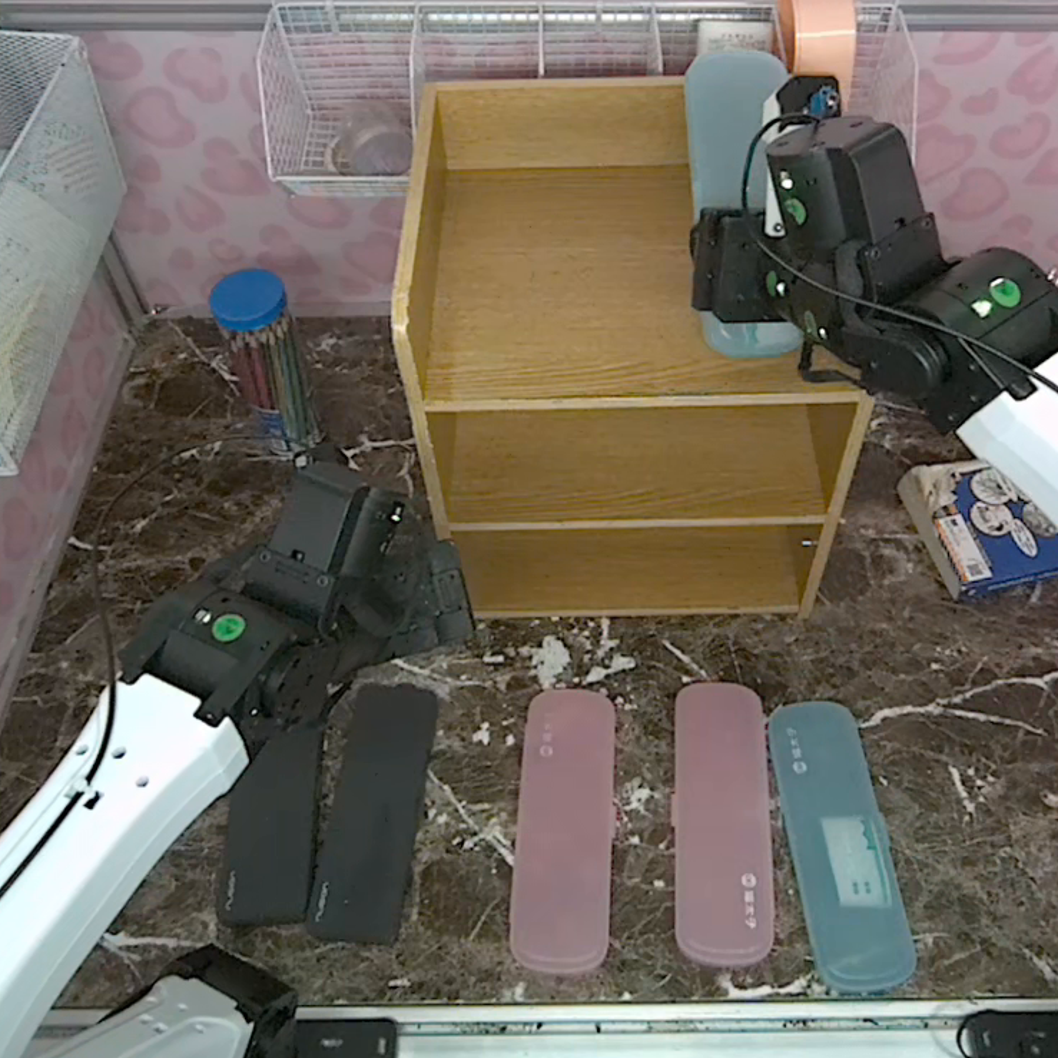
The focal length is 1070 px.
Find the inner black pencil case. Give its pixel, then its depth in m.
(382, 795), 0.869 m
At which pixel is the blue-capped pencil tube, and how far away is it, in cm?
(249, 305), 97.0 cm
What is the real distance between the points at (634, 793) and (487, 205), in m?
0.495
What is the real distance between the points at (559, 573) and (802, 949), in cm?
36.5
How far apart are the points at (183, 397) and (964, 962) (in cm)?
91.6
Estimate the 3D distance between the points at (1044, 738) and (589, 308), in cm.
53.6
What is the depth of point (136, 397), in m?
1.171
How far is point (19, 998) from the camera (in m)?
0.419
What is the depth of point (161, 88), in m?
1.060
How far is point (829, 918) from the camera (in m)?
0.813
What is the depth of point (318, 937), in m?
0.809
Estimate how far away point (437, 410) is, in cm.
73.7
